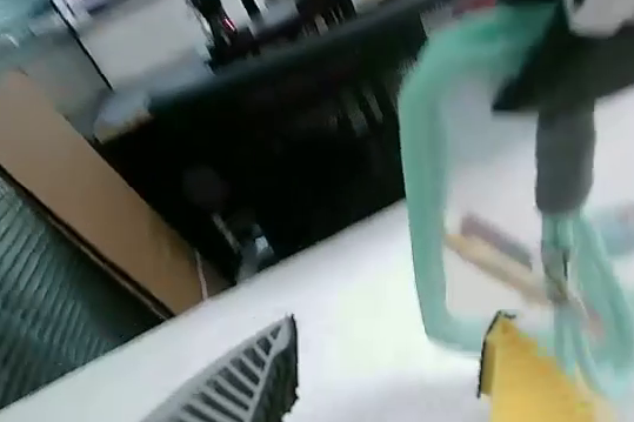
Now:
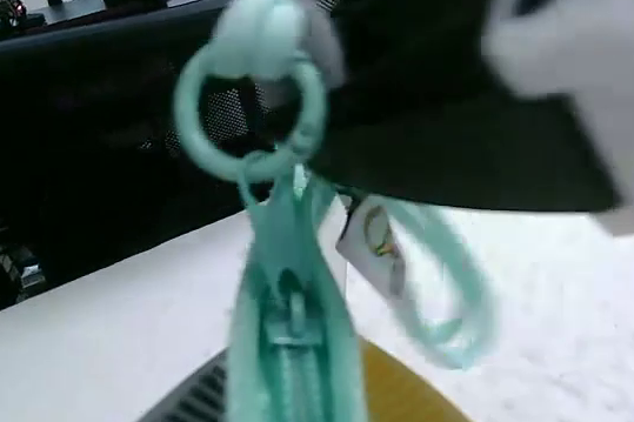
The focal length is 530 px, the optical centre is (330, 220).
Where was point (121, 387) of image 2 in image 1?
[375, 343]
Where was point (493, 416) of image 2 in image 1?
out of view
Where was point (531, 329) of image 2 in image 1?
out of view
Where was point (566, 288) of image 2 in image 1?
out of view
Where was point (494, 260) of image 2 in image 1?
out of view
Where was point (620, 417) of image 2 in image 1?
out of view
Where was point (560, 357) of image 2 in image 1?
out of view
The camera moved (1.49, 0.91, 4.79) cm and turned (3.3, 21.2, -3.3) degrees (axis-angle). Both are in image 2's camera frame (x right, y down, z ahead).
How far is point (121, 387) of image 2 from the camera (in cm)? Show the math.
In image 1: (375, 343)
Lens distortion: small
Without the rotation = (375, 343) rotated by (-3.3, -21.2, 3.3) degrees = (165, 378)
Disparity in x = 165 - 121 = 44 px
Pixels from centre = 165 - 330 = -165 px
Depth = (focal length * move right - pixels from centre * move ahead) / disparity = (530 * 1.49 - (-165) * 4.79) / 44 = (789.7 - (-790.35)) / 44 = 1580.05 / 44 = 35.9 cm
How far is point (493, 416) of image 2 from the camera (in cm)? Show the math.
In image 1: out of view, so can't triangulate
Depth by eye: about 29.5 cm
